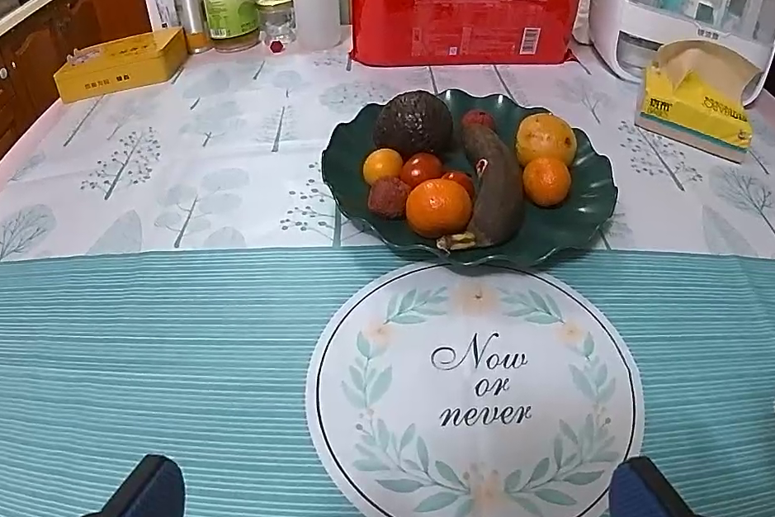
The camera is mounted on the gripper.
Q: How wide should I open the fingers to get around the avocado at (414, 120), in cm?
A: 6.3 centimeters.
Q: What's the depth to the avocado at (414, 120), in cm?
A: 37.8 centimeters.
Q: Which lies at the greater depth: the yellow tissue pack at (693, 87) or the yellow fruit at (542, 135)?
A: The yellow tissue pack.
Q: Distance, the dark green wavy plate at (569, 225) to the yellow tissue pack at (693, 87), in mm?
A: 277 millimeters.
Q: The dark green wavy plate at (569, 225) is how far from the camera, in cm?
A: 36.3 centimeters.
